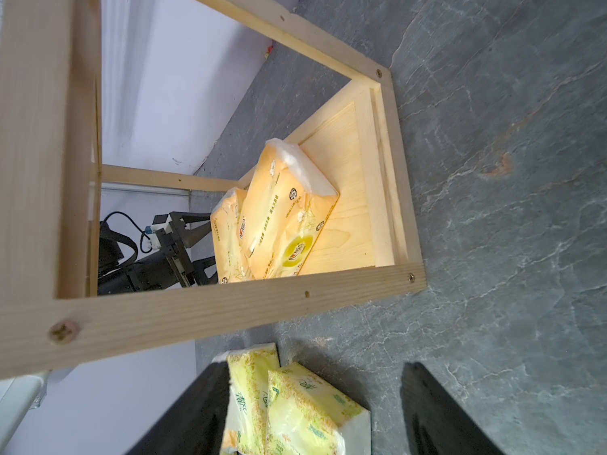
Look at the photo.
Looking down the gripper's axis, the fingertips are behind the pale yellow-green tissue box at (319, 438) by 80 mm.
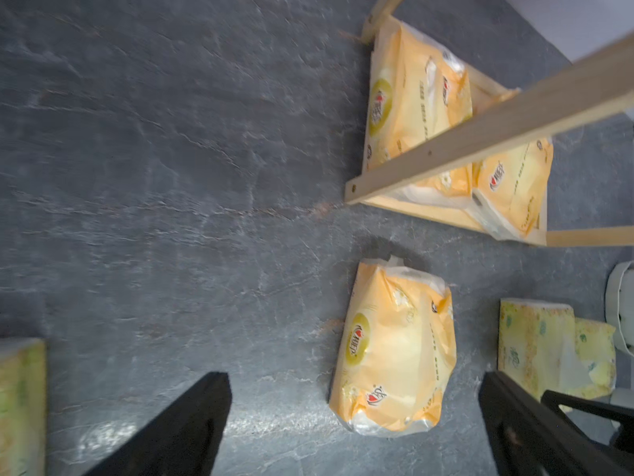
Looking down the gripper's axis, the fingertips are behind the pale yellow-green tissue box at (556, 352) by 162 mm.
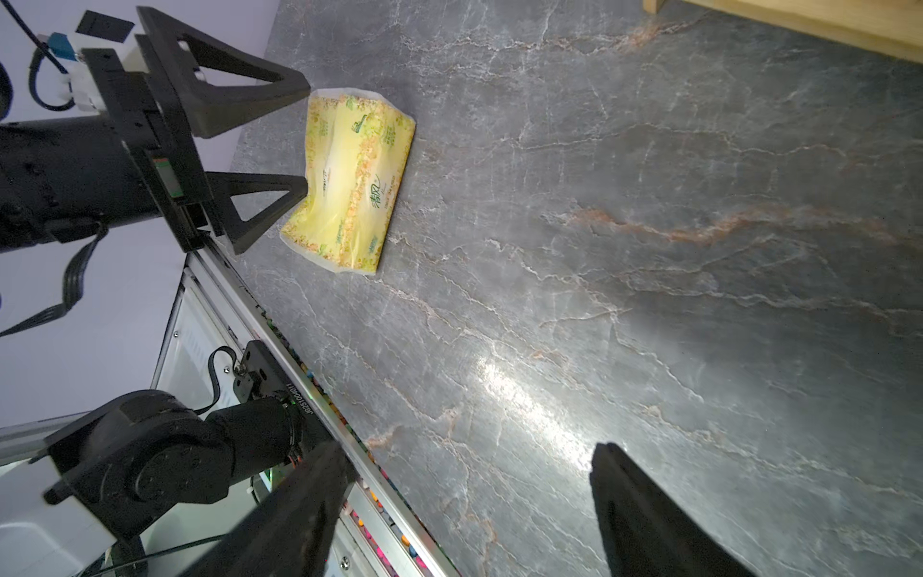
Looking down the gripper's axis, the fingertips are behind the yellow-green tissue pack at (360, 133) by 202 mm.
